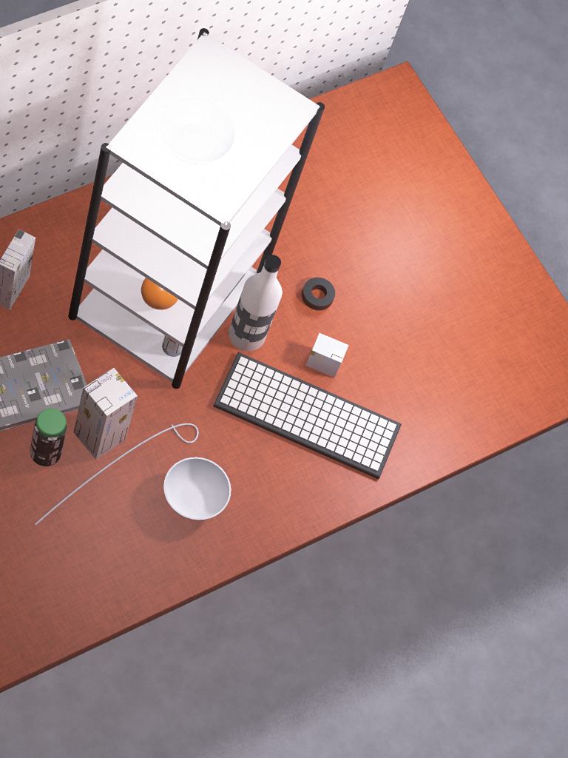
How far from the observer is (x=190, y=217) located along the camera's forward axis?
147.97 inches

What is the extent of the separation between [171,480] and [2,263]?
0.526 metres

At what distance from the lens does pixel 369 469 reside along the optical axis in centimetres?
411.8

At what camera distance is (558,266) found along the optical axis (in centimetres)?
517.1

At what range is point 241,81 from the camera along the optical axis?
3.723 metres

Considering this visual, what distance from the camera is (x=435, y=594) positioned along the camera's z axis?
472.0 cm

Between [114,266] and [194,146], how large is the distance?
47.4cm

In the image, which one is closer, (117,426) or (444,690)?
(117,426)

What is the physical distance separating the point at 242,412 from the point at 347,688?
0.797 metres

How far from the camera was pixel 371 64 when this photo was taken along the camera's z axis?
468.6 cm

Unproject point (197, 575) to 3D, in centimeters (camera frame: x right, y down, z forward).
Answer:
(-16.5, 37.3, 396.8)

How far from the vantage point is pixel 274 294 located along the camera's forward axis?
13.209ft

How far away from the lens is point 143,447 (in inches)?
160.03

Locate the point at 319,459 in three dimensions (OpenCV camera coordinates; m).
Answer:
(0.069, 0.159, 4.123)

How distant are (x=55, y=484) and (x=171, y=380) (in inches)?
12.72

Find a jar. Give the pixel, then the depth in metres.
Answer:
[48,437], 3.895 metres

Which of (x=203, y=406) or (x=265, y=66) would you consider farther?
(x=265, y=66)

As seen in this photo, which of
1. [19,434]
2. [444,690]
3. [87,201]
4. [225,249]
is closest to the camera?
[225,249]
